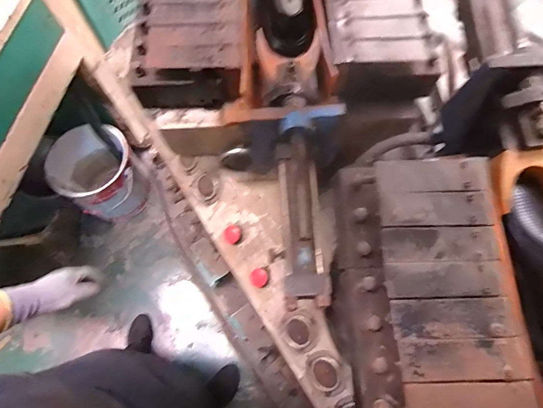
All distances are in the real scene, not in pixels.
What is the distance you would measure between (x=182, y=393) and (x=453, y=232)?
66.5 cm

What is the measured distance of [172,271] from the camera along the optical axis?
61.57 inches

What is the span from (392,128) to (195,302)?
1134 millimetres

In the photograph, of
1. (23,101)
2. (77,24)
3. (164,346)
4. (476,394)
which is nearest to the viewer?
(476,394)

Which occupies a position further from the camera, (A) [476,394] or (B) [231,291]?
(B) [231,291]

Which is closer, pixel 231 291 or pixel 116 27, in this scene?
pixel 116 27

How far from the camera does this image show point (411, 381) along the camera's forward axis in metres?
0.44

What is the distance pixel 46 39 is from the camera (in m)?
0.96

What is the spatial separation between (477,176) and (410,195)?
103 millimetres

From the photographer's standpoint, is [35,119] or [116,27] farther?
[116,27]

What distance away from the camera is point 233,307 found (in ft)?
4.90

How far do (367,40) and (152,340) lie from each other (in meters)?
1.33

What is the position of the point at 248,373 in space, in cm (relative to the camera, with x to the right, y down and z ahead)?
(-9.0, 67.2, 144.6)

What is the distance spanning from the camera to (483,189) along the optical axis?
1.661 ft

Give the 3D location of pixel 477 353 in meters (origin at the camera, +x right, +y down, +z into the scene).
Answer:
(0.258, 0.187, 0.451)

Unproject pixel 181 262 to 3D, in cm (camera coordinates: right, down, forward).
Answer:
(-39.1, 25.5, 156.8)

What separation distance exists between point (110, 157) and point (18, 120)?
2.668 feet

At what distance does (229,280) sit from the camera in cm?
150.6

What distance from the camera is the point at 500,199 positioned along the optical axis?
52.0 cm

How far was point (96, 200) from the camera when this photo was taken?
1390 mm

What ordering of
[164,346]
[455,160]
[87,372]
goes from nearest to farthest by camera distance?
[455,160], [87,372], [164,346]

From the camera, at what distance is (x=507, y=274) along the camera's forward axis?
0.49m

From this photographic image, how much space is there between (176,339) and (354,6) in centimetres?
134.4
